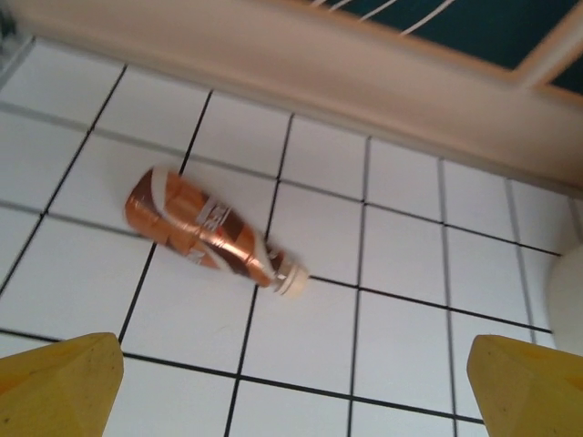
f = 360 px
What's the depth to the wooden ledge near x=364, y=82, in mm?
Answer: 432
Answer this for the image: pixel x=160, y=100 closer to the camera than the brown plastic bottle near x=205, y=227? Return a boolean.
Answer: False
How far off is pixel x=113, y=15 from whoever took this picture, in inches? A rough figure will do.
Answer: 16
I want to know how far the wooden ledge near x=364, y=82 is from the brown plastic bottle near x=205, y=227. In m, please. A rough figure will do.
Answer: 0.27
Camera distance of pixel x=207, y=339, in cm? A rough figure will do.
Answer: 30
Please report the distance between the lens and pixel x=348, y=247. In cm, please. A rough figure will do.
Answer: 38
